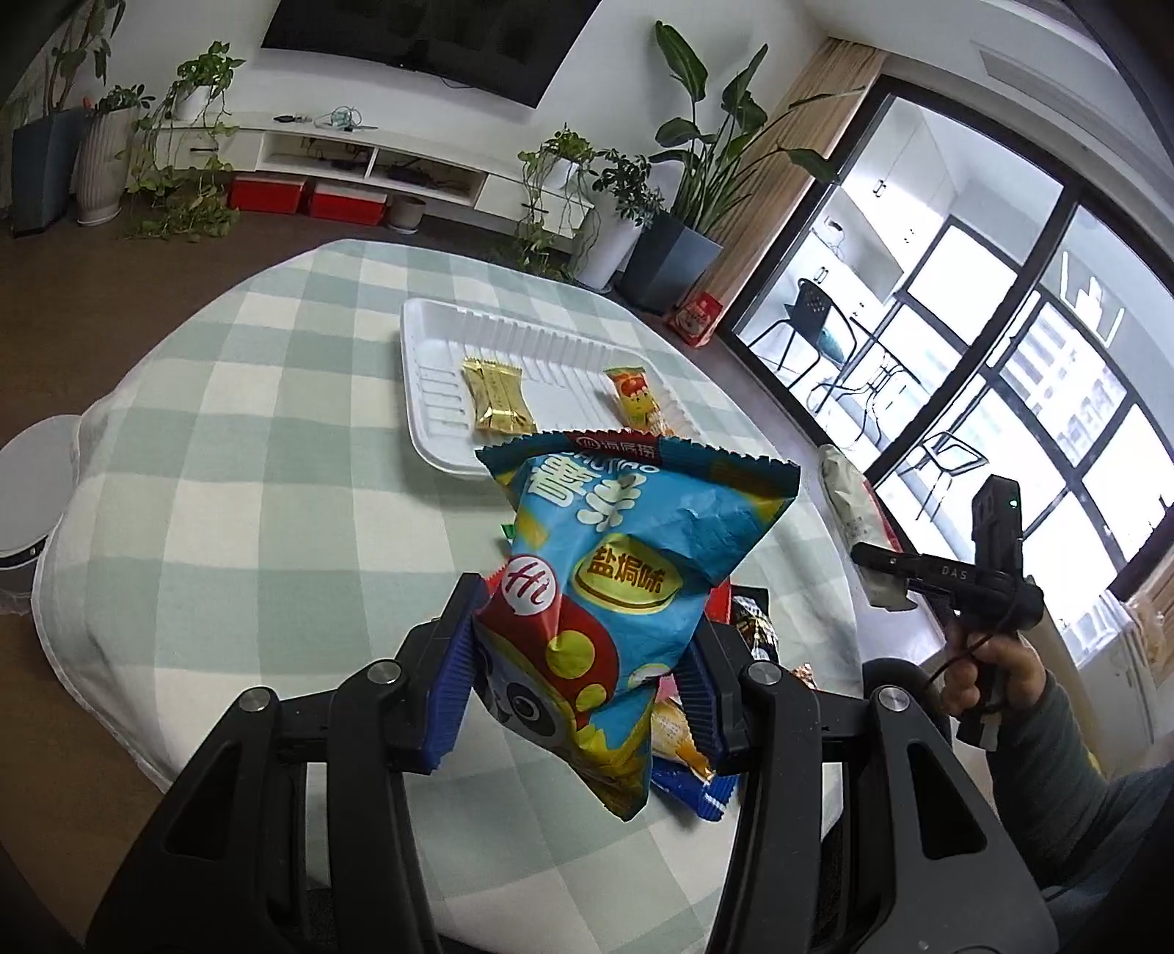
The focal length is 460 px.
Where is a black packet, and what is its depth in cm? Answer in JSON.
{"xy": [756, 628], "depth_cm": 28.2}
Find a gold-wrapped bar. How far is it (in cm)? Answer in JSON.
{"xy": [497, 395], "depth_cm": 35.8}
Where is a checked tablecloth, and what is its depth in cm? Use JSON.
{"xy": [241, 469], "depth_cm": 22.3}
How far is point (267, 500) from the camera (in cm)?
22.1
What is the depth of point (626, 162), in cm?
206.2
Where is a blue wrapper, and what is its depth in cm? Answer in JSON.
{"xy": [694, 795], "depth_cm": 19.0}
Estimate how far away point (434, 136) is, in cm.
187.1
